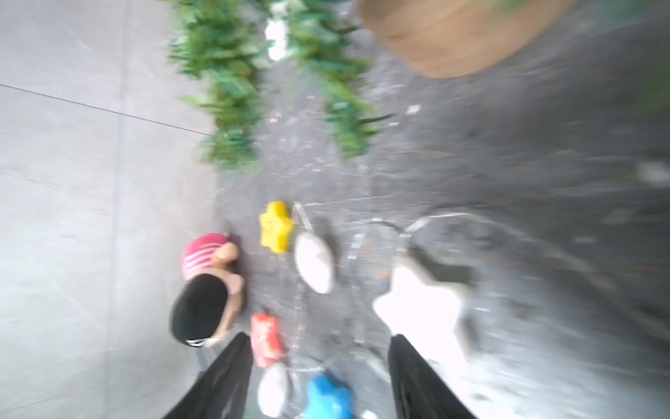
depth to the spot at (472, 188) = 0.13m.
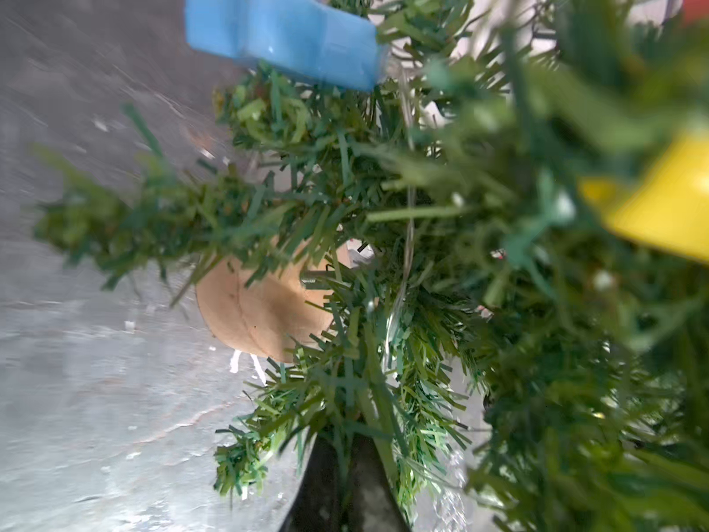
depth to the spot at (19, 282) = 0.13m.
